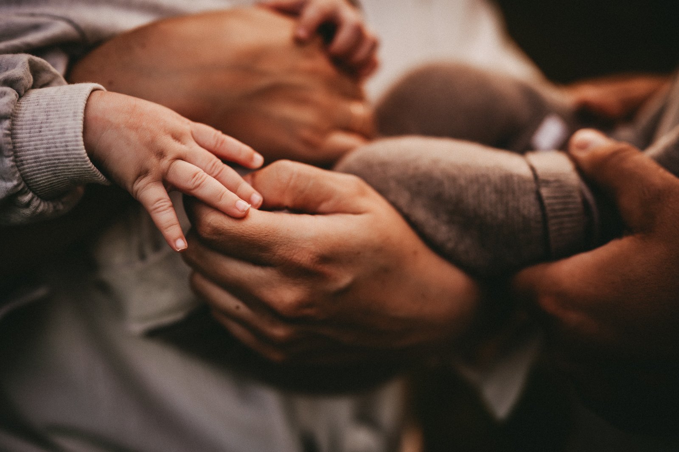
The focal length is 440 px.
(1) What's the camera's distance to the ribbed knit cuff at (54, 139)? In centimeters, please. A rough figure will do. Tell me briefly.
Solution: Approximately 19 cm.
